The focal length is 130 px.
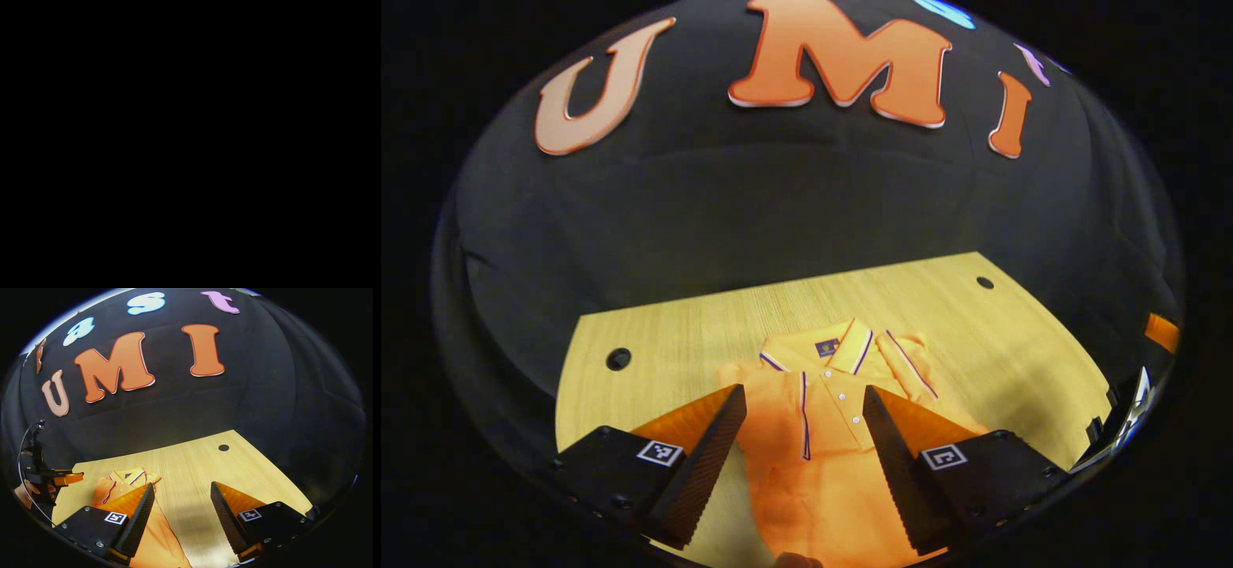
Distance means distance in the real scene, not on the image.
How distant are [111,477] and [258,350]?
1040 millimetres

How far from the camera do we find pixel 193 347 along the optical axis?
445mm

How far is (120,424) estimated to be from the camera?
0.574 meters

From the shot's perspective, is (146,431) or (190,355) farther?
(146,431)

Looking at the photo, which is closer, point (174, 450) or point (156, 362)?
point (156, 362)

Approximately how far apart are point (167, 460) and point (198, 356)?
559 mm

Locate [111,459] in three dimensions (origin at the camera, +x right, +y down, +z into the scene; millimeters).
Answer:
(-442, 209, 637)

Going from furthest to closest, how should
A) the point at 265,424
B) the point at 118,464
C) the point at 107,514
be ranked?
1. the point at 265,424
2. the point at 118,464
3. the point at 107,514

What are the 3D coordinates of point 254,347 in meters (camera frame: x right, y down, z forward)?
(0.368, -0.480, 0.465)

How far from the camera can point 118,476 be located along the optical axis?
0.478 meters

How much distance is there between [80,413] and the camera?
1.598 ft

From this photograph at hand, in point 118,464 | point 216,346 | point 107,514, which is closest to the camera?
point 107,514

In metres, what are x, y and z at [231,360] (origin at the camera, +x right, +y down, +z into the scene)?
(0.222, -0.362, 0.497)

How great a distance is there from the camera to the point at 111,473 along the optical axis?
19.19 inches

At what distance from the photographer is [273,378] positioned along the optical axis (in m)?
0.550

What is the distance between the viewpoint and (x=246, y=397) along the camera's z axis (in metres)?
0.612

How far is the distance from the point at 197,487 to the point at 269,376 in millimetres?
730

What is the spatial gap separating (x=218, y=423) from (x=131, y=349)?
1.988ft

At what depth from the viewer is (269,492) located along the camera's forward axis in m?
0.295

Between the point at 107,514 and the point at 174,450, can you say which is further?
the point at 174,450

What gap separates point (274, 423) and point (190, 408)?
53.5cm

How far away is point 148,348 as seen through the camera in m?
0.416

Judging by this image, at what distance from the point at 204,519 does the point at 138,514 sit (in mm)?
298
